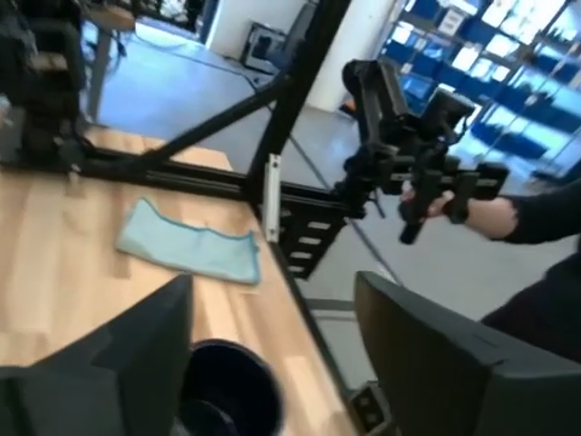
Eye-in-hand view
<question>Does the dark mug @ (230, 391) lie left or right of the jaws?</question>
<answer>left</answer>
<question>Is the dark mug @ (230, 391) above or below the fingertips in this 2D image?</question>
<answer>below</answer>
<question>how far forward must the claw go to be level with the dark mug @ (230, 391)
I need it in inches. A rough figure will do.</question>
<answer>8</answer>
